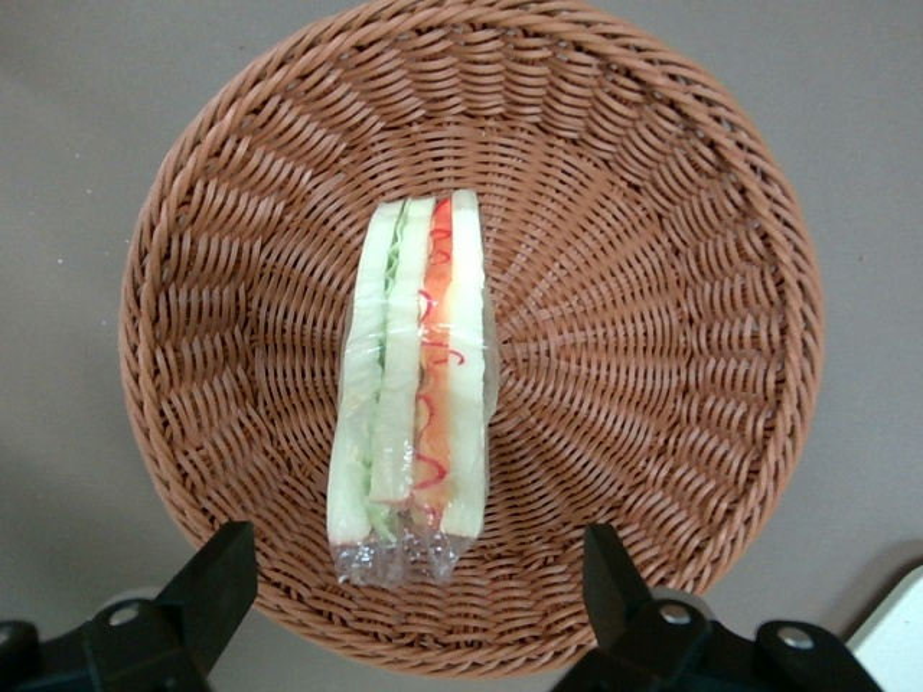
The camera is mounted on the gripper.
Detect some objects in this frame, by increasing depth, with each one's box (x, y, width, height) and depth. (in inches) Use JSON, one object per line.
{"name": "wrapped sandwich", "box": [327, 190, 169, 395], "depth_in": 6.6}
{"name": "brown wicker basket", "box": [121, 0, 701, 676], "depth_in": 10.4}

